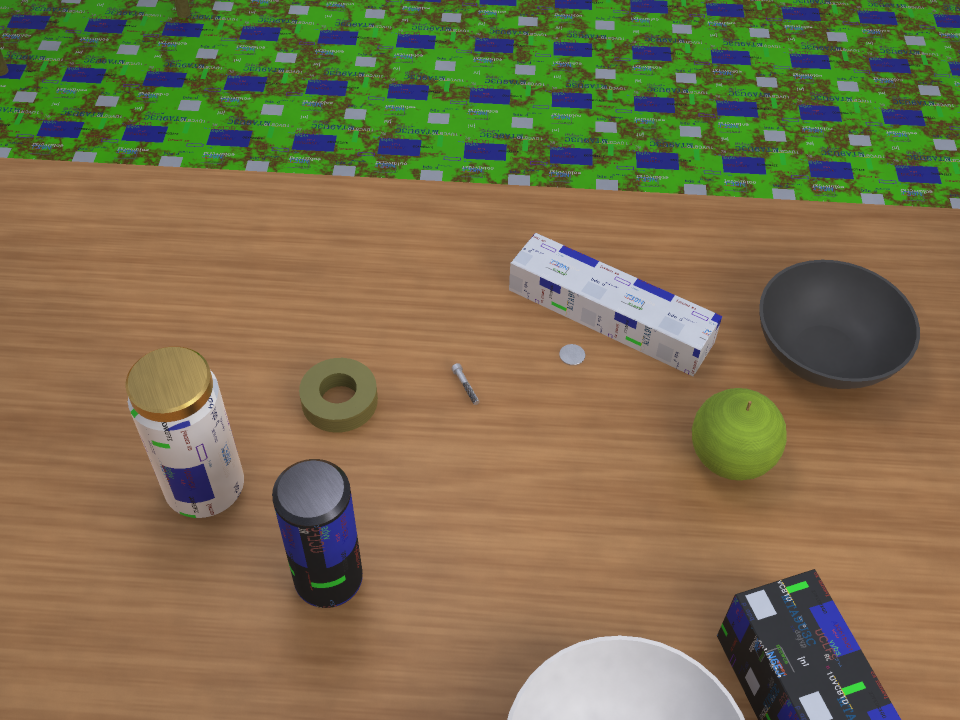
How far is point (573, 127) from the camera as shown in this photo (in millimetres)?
2120

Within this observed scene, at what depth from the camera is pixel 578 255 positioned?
1026mm

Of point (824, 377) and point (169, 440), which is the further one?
point (824, 377)

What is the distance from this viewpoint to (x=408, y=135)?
82.63 inches

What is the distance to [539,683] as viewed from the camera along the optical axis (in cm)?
77.8

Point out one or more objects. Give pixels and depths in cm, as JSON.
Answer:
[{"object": "jar", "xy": [185, 431], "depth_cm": 79.8}, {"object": "bowl", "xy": [838, 324], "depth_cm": 102.5}]

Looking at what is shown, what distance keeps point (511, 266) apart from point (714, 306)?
19.4 centimetres

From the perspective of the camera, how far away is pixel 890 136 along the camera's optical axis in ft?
6.949

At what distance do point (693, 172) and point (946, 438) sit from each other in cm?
116.8

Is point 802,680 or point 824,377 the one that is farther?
point 824,377

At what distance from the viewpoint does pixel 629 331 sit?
99.5cm

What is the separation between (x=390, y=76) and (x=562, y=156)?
15.72 inches

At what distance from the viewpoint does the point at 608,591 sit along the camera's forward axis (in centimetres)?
86.3

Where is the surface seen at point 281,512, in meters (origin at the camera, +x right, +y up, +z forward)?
(-0.133, -0.102, 0.751)

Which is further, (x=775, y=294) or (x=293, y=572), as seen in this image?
(x=775, y=294)

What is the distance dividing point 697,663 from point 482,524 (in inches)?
8.12

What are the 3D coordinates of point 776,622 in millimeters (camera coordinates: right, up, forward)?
(205, -181, 772)

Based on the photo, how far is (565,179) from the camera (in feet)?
6.668
